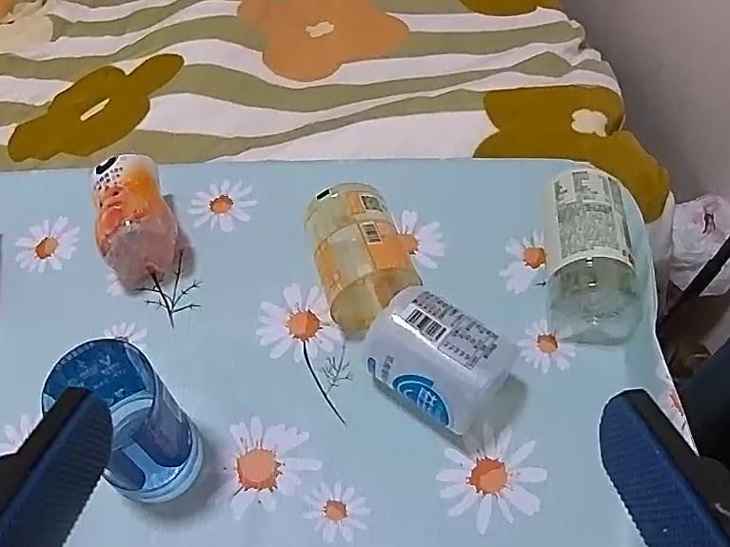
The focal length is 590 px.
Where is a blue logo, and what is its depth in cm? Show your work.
Position in the image: (423, 400)
Endpoints: (400, 376), (448, 414)
Span in the image = √((448 − 400)² + (414 − 376)²) = 61 px
True span ≈ 3.4 cm
Distance = focal length × true span / span in the image = 590 × 3.4 / 61 = 32.9 cm
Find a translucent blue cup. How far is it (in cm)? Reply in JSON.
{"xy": [127, 420], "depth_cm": 25.9}
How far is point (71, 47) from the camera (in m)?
1.00
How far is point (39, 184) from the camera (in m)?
0.49
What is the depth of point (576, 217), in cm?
36.9
